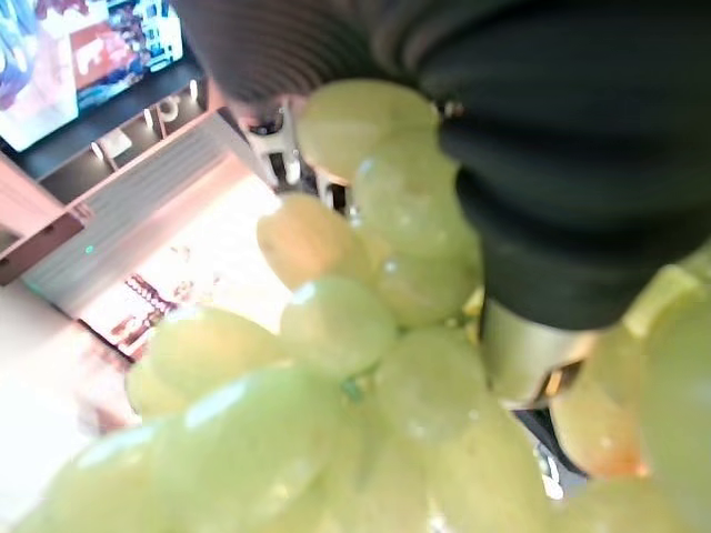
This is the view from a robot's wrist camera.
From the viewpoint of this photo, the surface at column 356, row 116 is 7.2 cm away.
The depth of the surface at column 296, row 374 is 6.9 cm.
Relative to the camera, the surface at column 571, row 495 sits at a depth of 7.1 cm.
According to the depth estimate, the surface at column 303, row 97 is 7.6 cm from the camera.
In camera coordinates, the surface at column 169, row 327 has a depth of 7.8 cm.
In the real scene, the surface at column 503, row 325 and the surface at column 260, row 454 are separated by 5.0 cm, point to point.
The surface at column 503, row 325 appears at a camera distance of 6.7 cm.
